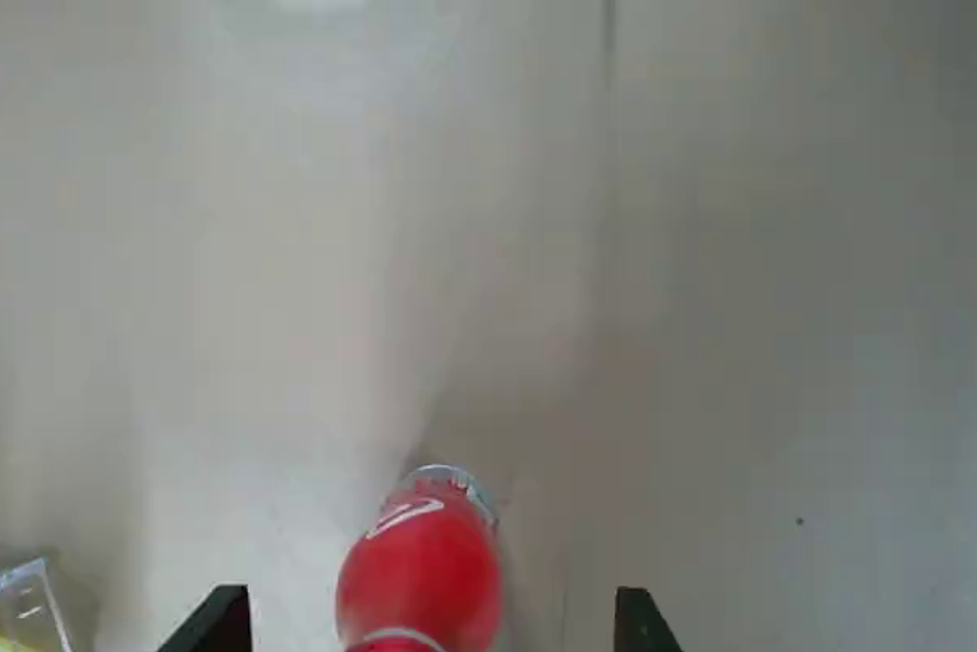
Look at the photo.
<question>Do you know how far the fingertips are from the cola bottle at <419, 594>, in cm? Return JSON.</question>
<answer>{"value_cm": 0.5}</answer>
